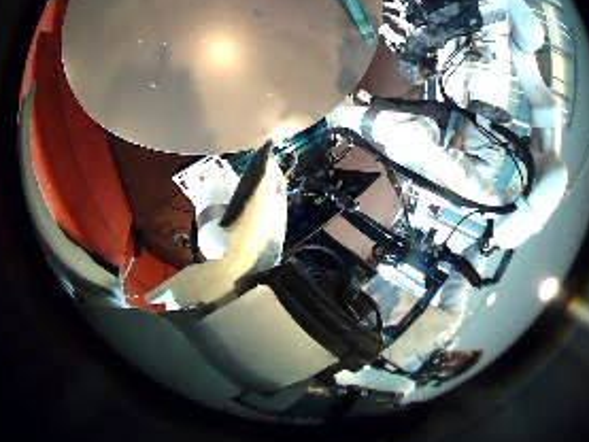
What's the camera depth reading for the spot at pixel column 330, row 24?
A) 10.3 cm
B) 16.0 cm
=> B) 16.0 cm
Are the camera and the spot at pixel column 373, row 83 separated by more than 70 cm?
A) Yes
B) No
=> A) Yes
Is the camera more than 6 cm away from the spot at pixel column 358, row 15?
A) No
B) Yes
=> B) Yes
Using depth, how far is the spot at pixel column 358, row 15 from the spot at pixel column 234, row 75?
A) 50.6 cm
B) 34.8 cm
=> B) 34.8 cm
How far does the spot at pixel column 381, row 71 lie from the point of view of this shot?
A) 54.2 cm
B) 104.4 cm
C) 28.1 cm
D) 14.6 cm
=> B) 104.4 cm
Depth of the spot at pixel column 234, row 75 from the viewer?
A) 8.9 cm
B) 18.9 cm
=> B) 18.9 cm
